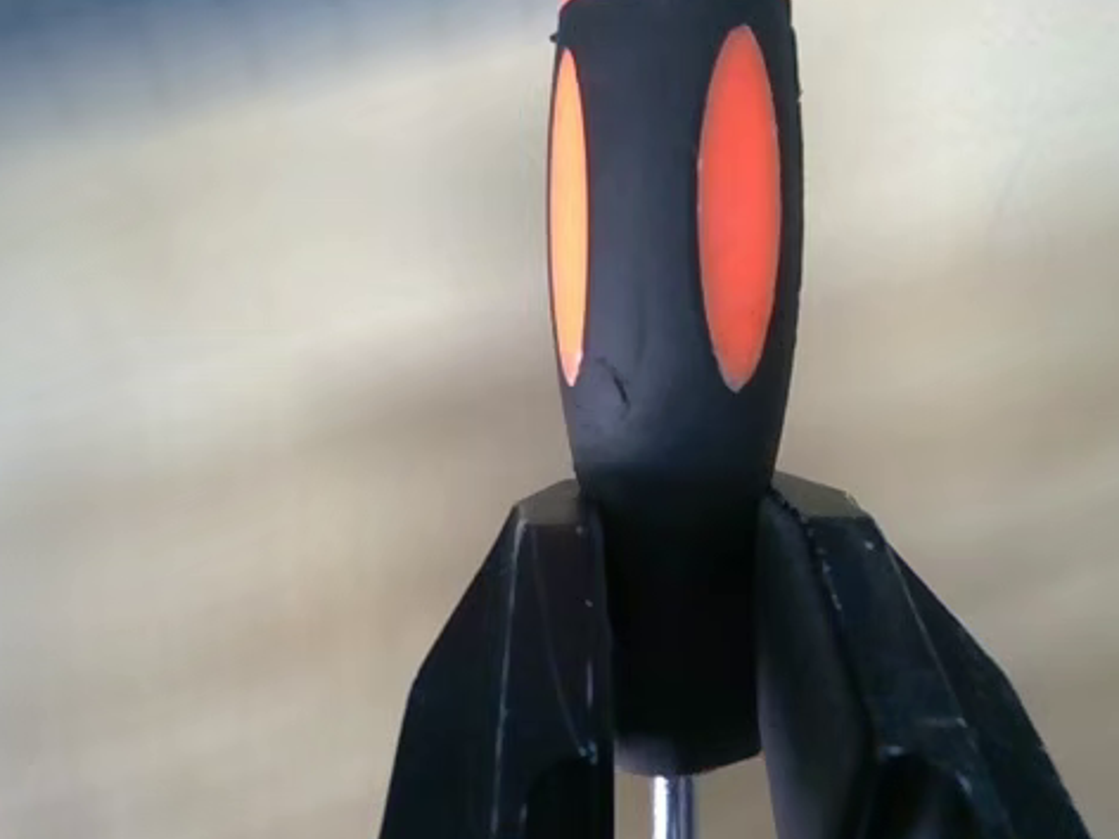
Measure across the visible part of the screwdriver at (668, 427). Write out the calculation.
Real size ≈ 2.1 cm
Opposite edges: (567, 427), (781, 427)
Size in the image = 781 - 567 = 214 px
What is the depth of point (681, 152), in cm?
8.3
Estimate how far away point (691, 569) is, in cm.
9.0
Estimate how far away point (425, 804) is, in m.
0.062
